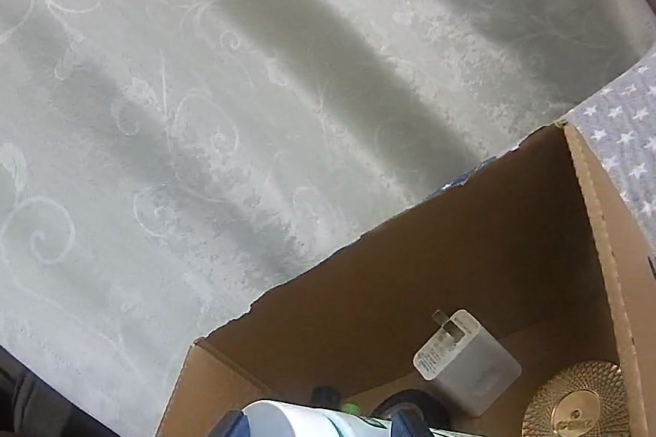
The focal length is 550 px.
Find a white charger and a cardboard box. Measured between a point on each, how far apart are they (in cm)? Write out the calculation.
White charger: at (473, 369), depth ≈ 29.5 cm
Cardboard box: at (535, 244), depth ≈ 29.4 cm
Gap in the image plane ≈ 7.8 cm
Depth gap = 29.5 - 29.4 = 0.1 cm
Straight-line distance = sqrt(gap in the image plane^2 + depth gap^2) = sqrt(7.8^2 + 0.1^2) = 7.8 cm
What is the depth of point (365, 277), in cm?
32.3
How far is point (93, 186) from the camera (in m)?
0.590
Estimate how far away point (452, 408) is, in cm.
32.9
